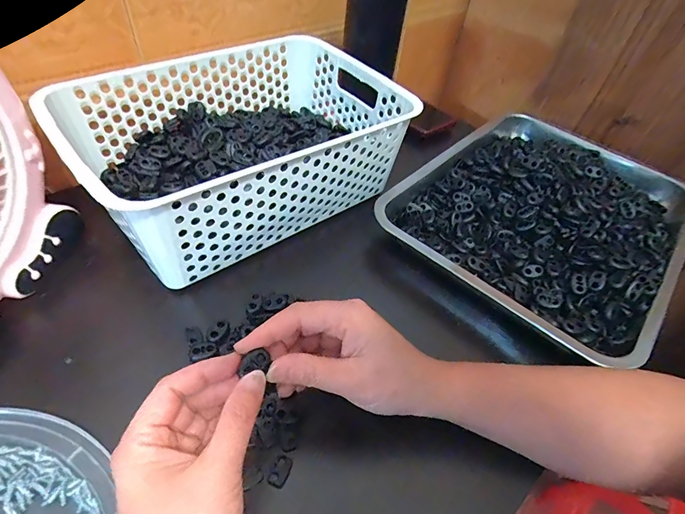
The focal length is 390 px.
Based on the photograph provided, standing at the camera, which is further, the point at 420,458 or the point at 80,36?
the point at 80,36

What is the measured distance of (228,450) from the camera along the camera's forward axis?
205 millimetres

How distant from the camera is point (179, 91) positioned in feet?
1.488

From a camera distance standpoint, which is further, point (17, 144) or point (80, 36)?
point (80, 36)

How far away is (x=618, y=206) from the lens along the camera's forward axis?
18.68 inches

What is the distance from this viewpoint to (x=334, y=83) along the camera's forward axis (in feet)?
1.685

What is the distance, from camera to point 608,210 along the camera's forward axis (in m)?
0.460

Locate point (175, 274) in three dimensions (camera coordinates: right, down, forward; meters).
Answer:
(-0.145, 0.015, 0.344)

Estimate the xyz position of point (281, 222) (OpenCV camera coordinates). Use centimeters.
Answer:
(-5.9, -3.4, 38.2)

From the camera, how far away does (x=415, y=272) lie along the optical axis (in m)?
0.422

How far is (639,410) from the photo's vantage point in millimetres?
275

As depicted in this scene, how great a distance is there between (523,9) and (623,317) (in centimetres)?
76.1

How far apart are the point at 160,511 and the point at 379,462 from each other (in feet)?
0.661

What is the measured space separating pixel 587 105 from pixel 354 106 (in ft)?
1.825

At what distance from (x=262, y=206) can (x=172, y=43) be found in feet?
0.897

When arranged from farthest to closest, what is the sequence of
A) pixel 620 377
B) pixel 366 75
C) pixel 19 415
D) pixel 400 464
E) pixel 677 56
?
pixel 677 56 → pixel 366 75 → pixel 400 464 → pixel 620 377 → pixel 19 415

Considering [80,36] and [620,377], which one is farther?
[80,36]

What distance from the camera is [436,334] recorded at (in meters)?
0.400

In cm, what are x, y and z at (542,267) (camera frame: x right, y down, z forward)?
(20.4, 1.1, 40.4)

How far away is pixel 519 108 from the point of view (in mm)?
914

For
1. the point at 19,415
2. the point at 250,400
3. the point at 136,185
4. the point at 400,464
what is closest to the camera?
the point at 250,400

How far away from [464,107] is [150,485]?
108.0 cm

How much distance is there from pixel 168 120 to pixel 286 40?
0.184 m
